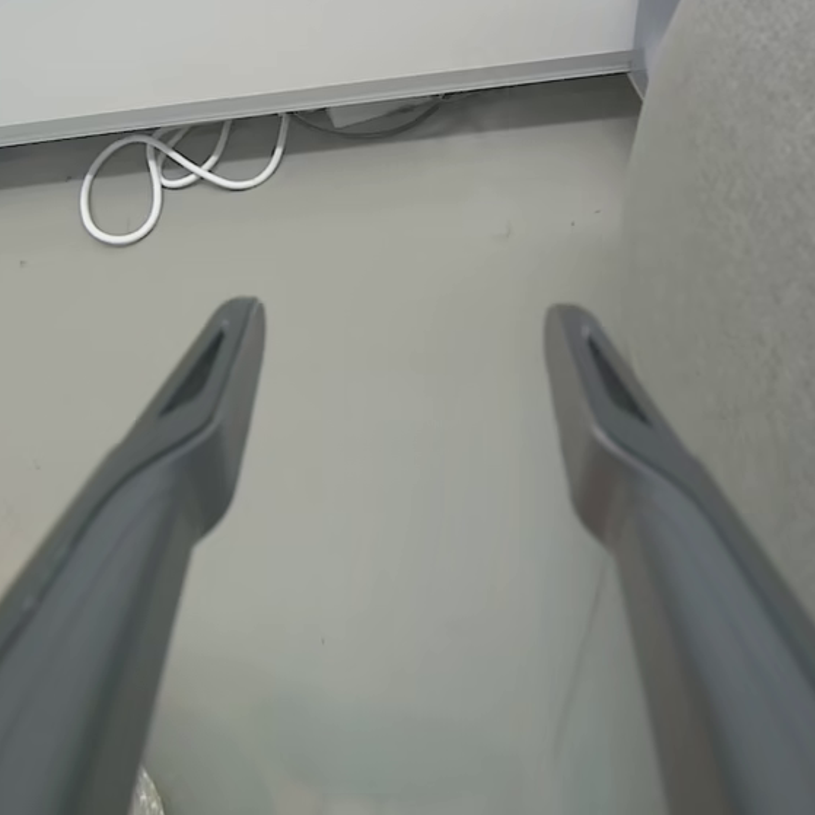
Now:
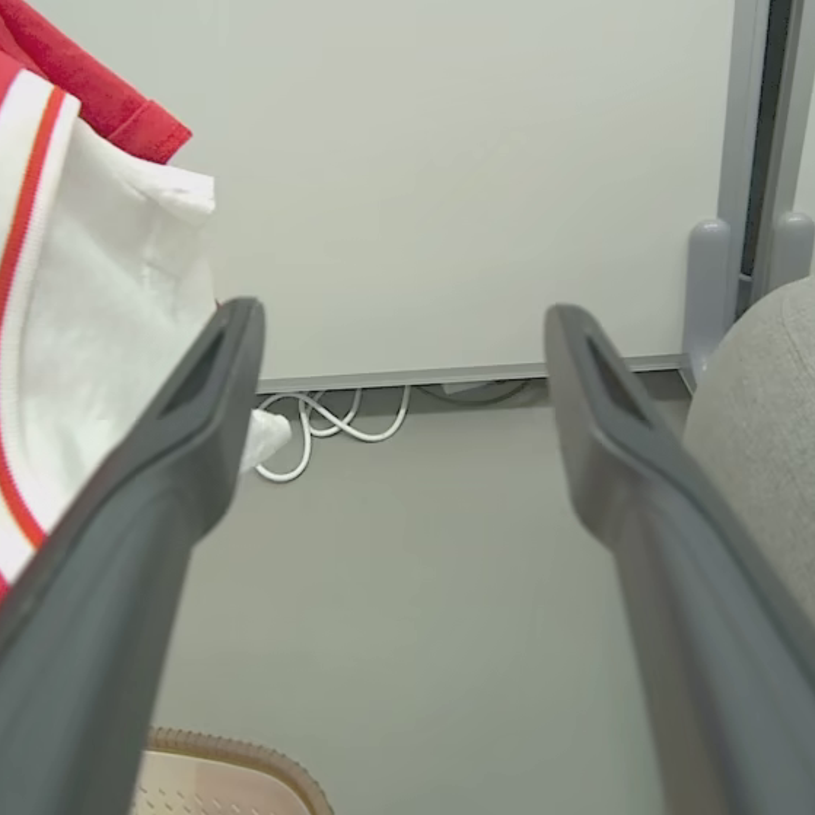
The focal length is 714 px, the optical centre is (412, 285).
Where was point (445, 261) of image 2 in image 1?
out of view
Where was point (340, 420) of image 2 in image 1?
[199, 166]
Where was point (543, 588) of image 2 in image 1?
[452, 350]
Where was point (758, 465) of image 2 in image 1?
[798, 104]
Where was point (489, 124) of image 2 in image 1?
out of view
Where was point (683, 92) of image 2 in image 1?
out of view
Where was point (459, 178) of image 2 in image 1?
out of view
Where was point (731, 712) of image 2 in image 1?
on the gripper
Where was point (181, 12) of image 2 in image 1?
out of view
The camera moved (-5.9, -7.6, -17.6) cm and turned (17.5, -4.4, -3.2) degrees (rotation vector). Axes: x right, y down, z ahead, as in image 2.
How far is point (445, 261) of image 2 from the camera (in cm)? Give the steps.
In image 1: out of view, so can't triangulate
Depth ≈ 75.5 cm
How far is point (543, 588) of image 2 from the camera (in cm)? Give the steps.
In image 1: (452, 350)
Lens distortion: small
Without the rotation = (452, 350) rotated by (-17.5, 4.4, 3.2) degrees = (503, 589)
Parallax in x = 503 - 543 = -40 px
Pixels from centre = 503 - 412 = 91 px
Depth = (focal length × move right - pixels from centre × move ahead) / parallax = (714 × (-5.9) - 91 × (-17.6)) / (-40) = (-4212.6 - (-1601.6)) / (-40) = -2611 / (-40) = 65.3 cm
